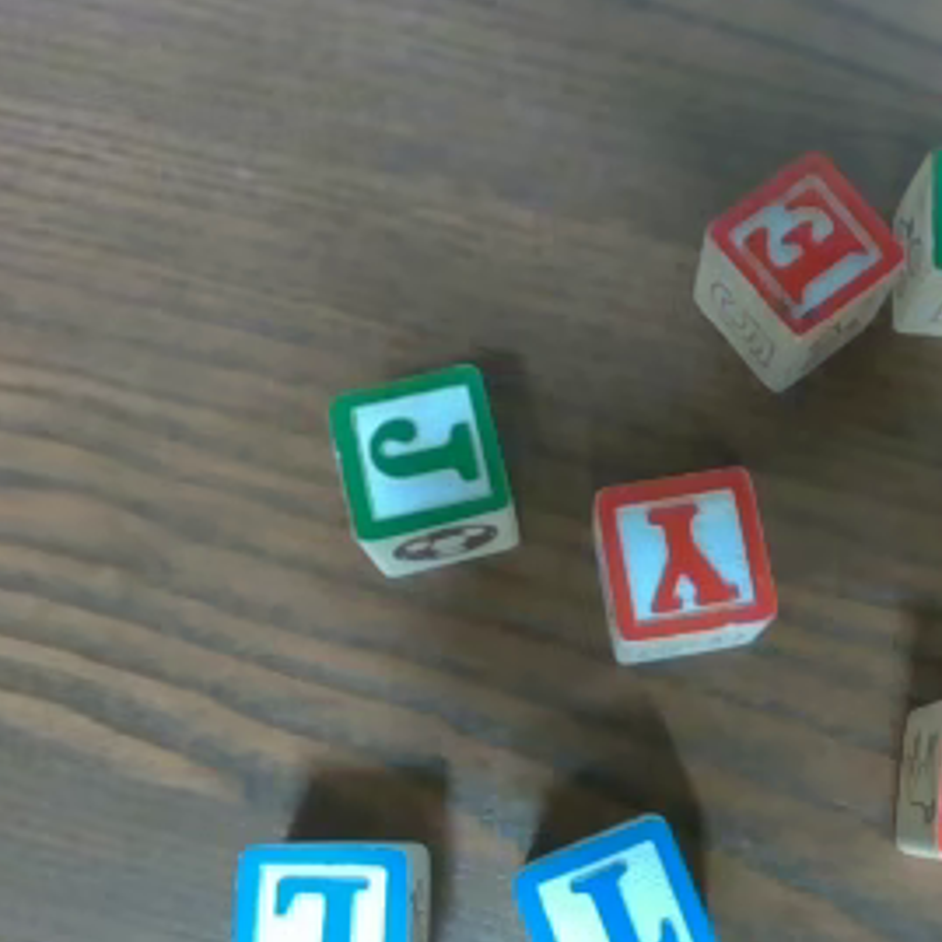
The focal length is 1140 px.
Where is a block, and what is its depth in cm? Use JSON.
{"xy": [800, 264], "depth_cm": 22.4}
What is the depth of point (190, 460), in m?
0.245
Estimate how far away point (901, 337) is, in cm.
25.4
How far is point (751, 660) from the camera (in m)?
0.241
